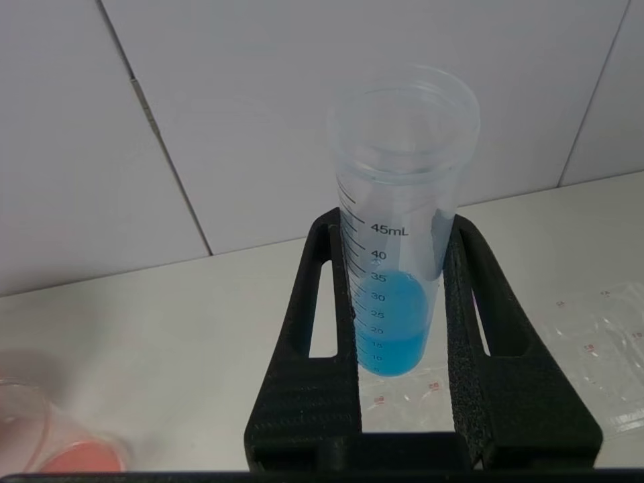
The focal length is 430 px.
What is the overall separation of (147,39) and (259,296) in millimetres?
236

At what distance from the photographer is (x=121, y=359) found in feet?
1.315

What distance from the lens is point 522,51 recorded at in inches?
13.64

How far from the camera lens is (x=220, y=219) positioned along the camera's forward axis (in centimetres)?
43.3

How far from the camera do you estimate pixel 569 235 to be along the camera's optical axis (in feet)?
1.417

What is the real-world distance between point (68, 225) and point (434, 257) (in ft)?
1.289

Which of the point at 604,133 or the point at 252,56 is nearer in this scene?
the point at 252,56

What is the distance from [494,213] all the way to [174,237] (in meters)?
0.337

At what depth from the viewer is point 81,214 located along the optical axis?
402mm

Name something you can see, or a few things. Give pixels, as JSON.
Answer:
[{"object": "clear container", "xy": [13, 428]}]

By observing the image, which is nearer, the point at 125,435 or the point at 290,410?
the point at 290,410

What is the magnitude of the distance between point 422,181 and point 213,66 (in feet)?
0.908

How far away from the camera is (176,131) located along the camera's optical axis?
35.6 centimetres

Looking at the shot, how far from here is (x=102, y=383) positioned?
15.23 inches

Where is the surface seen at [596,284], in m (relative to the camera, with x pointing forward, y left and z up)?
(0.391, -0.262, -0.041)

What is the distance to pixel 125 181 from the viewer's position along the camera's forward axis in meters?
0.384

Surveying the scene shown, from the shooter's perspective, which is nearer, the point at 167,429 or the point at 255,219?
the point at 167,429

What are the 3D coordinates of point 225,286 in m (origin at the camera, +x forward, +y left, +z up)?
(0.442, 0.095, -0.045)
